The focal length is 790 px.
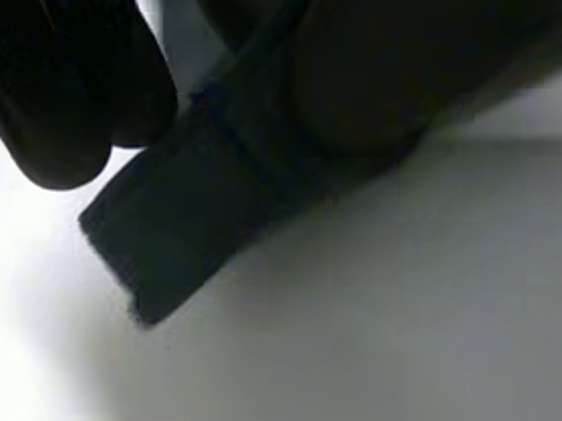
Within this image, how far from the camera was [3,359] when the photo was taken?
19.2cm

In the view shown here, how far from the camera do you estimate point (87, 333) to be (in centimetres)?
17.4

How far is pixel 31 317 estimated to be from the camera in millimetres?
196

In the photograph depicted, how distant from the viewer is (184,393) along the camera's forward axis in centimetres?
14.3

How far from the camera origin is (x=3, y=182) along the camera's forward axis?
27.8cm
